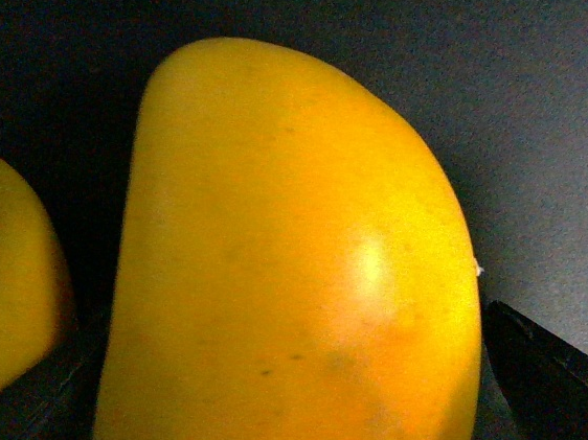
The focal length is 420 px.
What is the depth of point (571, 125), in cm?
9.3
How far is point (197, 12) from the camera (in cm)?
9.6
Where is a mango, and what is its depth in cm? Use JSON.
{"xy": [288, 268], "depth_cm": 5.9}
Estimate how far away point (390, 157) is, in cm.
6.6
